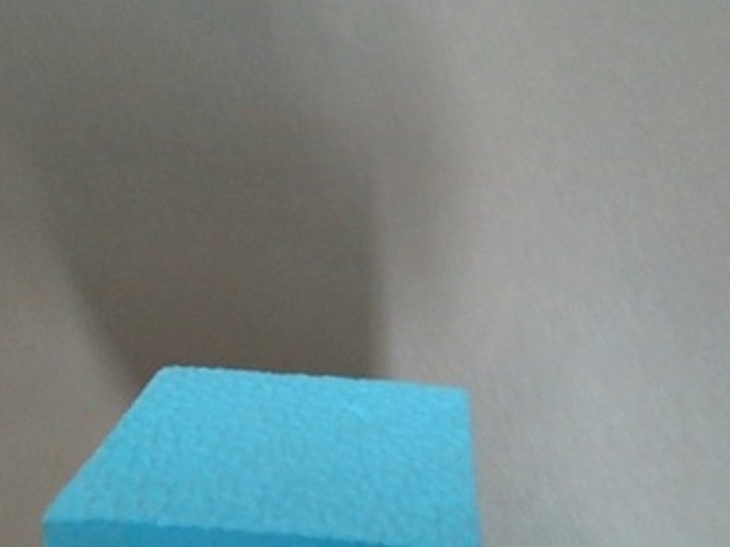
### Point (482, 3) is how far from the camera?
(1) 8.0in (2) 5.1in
1

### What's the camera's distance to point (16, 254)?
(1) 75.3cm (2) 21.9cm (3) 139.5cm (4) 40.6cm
2

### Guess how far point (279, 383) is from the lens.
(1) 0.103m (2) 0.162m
2

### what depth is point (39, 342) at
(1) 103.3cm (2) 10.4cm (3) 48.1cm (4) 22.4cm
4

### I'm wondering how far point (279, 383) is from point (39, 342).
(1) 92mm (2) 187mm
1

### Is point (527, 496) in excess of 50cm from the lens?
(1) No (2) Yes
1

